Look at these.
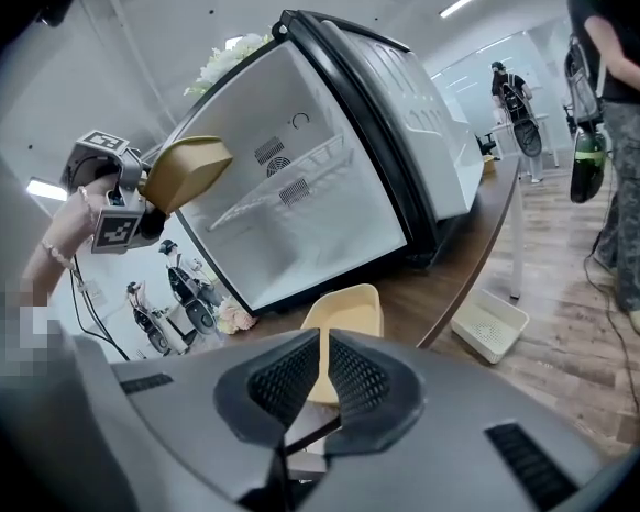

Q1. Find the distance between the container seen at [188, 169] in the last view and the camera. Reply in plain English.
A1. 6.5 inches from the camera.

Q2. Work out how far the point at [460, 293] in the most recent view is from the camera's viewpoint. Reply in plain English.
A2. It's roughly 7.2 inches from the lens.

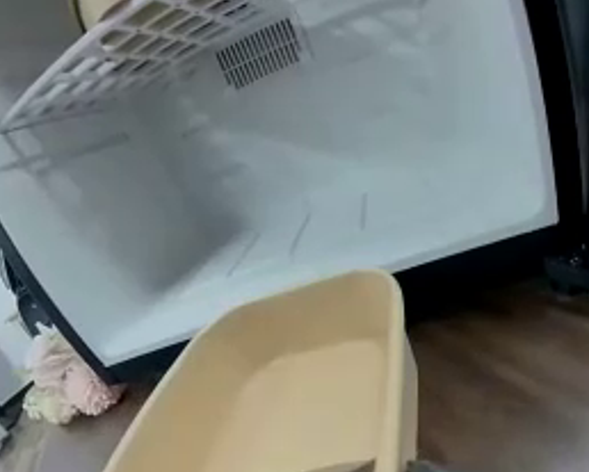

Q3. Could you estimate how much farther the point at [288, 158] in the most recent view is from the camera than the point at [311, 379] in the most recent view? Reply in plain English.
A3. by 10.2 inches

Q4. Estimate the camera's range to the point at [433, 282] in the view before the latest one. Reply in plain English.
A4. Estimated at 8.9 inches.

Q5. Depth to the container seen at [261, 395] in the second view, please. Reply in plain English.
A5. That's 6.3 inches.

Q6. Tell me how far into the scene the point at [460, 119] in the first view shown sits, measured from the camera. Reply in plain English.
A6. I'd say 11.0 inches.

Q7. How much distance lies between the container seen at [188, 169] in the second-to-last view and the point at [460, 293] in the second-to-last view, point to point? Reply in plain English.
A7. Around 15.5 inches, point to point.

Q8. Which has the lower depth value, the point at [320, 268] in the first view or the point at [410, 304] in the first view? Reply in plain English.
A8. That's the point at [410, 304] in the first view.

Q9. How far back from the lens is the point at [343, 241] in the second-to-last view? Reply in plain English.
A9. Close to 17.2 inches.

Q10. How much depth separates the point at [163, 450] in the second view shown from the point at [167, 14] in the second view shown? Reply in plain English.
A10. The point at [167, 14] in the second view shown sits 4.6 inches further back.

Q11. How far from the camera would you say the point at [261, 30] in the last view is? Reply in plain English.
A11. 14.5 inches, roughly.

